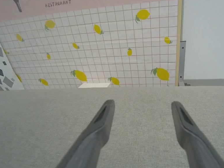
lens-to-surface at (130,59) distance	930 millimetres
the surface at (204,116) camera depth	275 millimetres
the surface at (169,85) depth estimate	915 millimetres
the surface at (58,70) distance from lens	1163 millimetres
